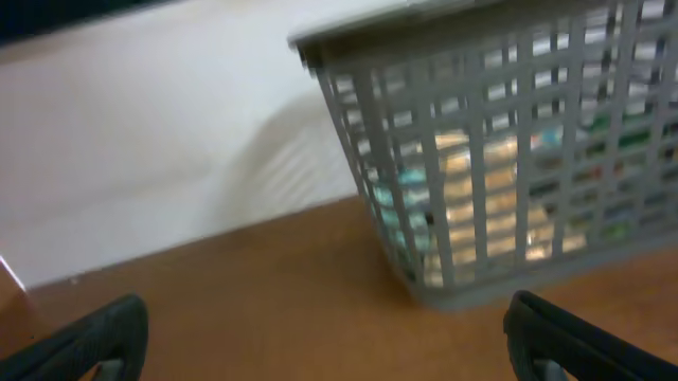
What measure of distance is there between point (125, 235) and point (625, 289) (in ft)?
2.384

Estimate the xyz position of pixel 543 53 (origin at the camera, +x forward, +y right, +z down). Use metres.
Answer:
(0.221, 0.133, -0.090)

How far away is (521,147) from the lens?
9.96 inches

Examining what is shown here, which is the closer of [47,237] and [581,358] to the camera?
[581,358]

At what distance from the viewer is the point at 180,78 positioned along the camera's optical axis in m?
0.538

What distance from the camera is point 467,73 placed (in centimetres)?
22.0

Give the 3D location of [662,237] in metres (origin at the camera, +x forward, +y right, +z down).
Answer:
(0.338, 0.320, 0.046)

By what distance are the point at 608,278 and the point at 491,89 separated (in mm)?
244

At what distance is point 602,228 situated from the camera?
31.6 cm

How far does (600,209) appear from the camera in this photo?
0.984 feet

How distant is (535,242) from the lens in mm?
309

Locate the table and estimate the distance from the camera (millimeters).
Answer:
[244, 302], 441 millimeters

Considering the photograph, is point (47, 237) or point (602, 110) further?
point (47, 237)

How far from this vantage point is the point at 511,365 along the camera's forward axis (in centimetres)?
8.3

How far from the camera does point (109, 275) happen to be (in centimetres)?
60.4

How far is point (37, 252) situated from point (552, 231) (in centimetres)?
80.4

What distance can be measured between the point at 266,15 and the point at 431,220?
421mm

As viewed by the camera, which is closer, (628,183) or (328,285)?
(628,183)
